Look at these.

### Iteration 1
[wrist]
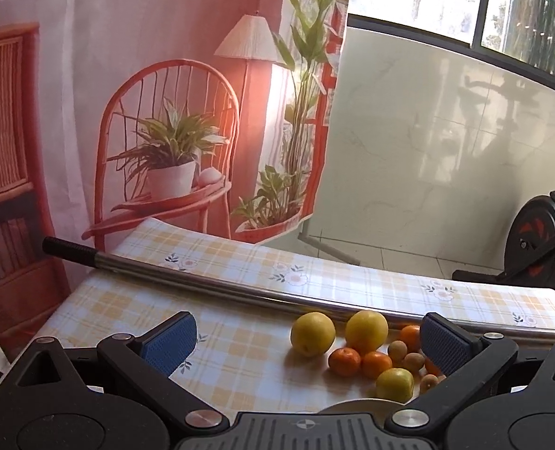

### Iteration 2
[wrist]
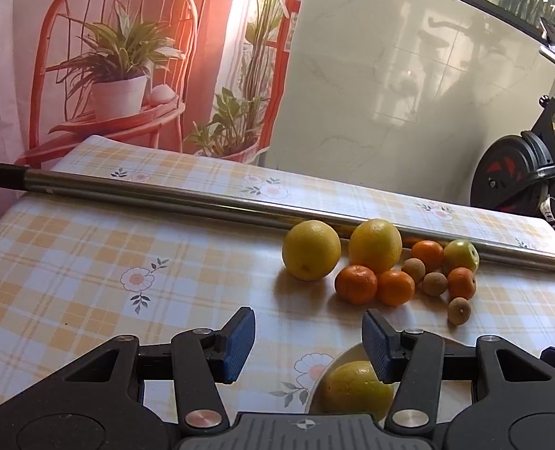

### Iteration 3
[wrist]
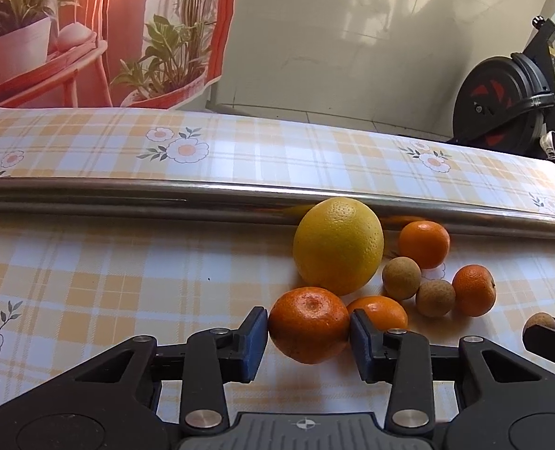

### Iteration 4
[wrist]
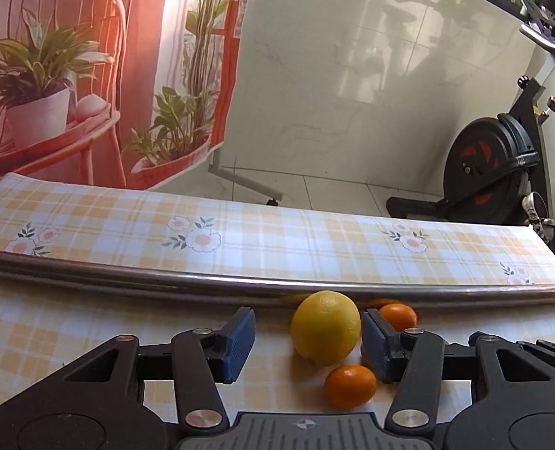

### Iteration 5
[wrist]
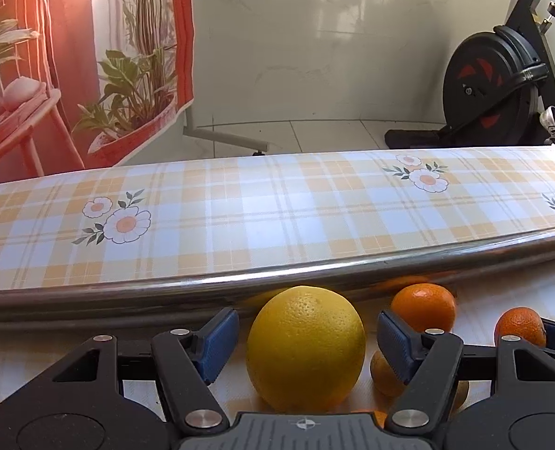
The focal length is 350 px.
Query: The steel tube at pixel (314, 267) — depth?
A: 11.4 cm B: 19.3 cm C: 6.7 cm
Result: B: 19.3 cm
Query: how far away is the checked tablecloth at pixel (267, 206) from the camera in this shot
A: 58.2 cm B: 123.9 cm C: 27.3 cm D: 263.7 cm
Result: C: 27.3 cm
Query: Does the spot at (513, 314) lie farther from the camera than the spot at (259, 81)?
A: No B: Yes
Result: A: No
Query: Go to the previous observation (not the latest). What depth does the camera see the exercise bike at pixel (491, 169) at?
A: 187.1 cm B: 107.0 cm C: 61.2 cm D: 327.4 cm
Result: B: 107.0 cm
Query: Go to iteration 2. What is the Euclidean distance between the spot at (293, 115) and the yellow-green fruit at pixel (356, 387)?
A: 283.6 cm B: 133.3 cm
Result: B: 133.3 cm
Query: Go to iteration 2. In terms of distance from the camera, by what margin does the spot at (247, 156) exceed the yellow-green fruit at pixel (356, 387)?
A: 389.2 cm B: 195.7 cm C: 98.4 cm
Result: C: 98.4 cm
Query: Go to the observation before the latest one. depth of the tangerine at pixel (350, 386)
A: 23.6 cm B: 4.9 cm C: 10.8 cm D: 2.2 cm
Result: A: 23.6 cm
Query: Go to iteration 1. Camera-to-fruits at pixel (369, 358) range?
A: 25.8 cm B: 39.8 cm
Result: B: 39.8 cm
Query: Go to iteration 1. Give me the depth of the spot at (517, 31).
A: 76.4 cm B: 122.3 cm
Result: B: 122.3 cm
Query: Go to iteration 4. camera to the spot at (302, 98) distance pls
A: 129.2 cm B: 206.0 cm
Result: A: 129.2 cm
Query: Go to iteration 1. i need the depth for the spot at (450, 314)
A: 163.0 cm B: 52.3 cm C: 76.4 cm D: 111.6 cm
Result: B: 52.3 cm
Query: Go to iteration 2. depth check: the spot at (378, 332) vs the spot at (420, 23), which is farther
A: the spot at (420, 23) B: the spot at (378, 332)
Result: A: the spot at (420, 23)
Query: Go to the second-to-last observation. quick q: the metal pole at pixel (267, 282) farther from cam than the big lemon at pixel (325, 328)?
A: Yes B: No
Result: A: Yes
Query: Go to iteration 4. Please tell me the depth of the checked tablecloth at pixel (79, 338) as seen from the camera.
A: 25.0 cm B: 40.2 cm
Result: A: 25.0 cm
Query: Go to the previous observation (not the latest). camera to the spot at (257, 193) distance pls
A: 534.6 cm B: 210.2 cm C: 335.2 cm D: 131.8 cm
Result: D: 131.8 cm
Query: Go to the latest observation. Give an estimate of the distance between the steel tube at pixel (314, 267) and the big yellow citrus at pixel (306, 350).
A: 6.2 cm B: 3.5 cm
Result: A: 6.2 cm
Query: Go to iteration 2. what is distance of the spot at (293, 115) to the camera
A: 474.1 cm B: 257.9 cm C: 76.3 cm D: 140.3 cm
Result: D: 140.3 cm
